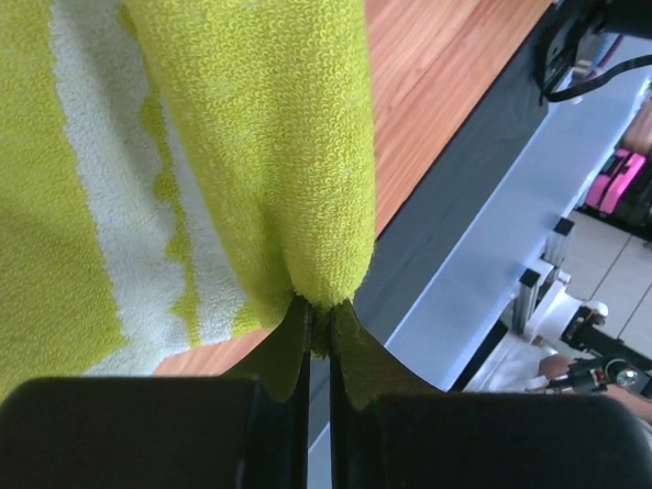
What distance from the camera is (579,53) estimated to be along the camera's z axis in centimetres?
34.7

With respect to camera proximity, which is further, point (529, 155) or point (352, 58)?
point (529, 155)

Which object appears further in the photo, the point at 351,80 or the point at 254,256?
the point at 254,256

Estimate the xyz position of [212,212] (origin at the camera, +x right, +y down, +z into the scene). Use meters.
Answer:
(-0.030, -0.009, 0.115)

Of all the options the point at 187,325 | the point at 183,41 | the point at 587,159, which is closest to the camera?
the point at 183,41

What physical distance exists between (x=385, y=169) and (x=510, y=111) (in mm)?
150

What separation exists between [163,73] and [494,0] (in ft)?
0.70

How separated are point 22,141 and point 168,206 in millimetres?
39

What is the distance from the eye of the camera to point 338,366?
0.09 metres

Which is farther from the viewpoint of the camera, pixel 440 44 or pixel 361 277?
pixel 440 44

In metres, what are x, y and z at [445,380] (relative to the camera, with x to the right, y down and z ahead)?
(0.187, 0.213, 0.670)

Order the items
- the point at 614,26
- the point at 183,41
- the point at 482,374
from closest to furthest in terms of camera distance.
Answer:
the point at 183,41, the point at 614,26, the point at 482,374

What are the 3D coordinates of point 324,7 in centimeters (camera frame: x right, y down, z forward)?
(0.0, -5.0, 8.9)

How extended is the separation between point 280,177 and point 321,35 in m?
0.03

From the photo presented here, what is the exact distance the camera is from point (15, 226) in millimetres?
100

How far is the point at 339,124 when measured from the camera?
0.334ft

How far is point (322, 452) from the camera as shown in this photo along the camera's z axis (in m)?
0.11

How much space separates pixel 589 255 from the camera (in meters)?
3.73

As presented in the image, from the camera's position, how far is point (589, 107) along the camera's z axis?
0.50m

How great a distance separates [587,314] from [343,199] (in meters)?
0.96

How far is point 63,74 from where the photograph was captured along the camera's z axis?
94 millimetres

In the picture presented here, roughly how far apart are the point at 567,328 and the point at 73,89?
100.5 centimetres

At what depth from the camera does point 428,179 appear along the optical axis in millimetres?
278
